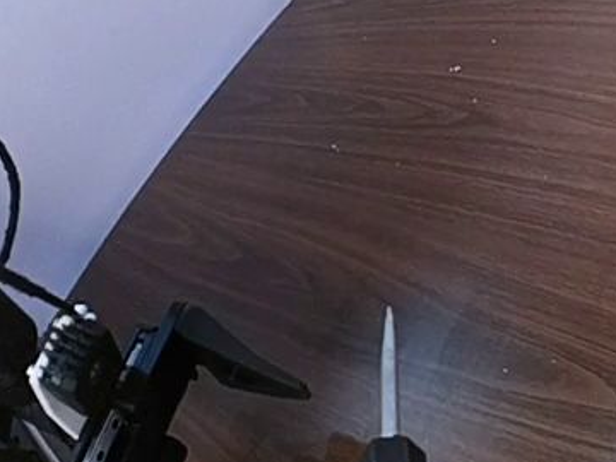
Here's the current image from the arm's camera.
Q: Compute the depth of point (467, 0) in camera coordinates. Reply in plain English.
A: From the lens, point (467, 0) is about 60 centimeters away.
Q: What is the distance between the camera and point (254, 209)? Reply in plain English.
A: Looking through the camera, point (254, 209) is about 57 centimeters away.
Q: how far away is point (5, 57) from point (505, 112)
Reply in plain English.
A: Point (5, 57) lies at a distance from point (505, 112) of about 58 centimeters.
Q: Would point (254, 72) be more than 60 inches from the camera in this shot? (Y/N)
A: N.
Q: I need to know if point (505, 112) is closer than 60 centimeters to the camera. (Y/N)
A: Y.
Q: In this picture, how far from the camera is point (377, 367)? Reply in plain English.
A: Relative to the camera, point (377, 367) sits at a depth of 40 centimeters.
